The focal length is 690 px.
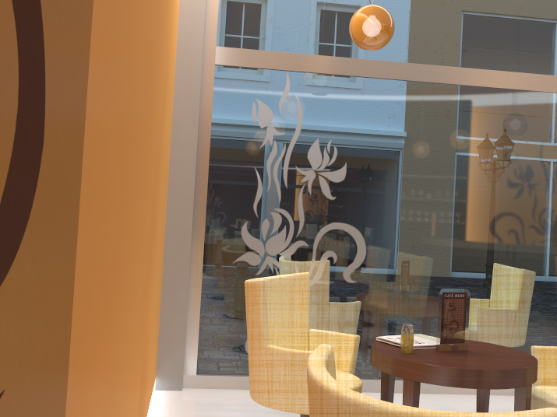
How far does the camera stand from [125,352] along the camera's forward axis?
2.37m

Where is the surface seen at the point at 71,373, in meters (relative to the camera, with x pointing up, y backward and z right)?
(-0.30, -1.26, -0.38)

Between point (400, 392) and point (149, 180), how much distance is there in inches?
130

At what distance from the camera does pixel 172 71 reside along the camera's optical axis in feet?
15.7

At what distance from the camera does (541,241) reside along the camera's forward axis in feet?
18.6

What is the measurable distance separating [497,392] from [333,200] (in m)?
2.06

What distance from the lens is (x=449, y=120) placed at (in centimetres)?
558

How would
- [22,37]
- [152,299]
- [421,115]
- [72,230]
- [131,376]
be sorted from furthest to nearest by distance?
[421,115], [152,299], [131,376], [72,230], [22,37]

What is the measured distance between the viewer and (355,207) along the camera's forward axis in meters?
5.49

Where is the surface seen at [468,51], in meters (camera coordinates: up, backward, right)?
(1.28, -5.60, 1.55)

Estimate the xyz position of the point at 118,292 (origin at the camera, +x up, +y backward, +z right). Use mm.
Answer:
(-247, -2033, -467)

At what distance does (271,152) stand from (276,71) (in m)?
0.64

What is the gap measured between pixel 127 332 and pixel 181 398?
2771 millimetres

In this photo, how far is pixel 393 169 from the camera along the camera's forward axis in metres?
5.52

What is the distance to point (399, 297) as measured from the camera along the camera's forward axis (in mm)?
5528

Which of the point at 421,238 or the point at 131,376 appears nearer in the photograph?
the point at 131,376

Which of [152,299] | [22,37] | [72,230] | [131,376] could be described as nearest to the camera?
[22,37]

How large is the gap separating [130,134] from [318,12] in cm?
371

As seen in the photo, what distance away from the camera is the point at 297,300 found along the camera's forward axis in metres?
4.22

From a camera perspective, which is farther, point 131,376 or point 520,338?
point 520,338

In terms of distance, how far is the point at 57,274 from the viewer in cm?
107

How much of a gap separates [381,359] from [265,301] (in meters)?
0.67

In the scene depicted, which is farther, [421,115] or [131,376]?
[421,115]
